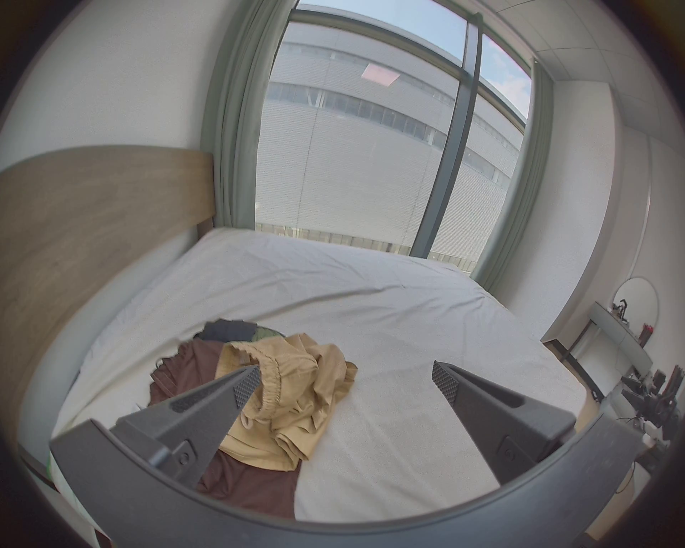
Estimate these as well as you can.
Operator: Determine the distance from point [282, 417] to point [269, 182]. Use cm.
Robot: 128.3 cm
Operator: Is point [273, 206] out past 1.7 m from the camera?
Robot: No
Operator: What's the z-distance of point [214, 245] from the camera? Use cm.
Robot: 83.8 cm
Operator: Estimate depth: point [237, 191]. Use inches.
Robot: 38.6 in
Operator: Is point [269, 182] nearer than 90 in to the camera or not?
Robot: Yes
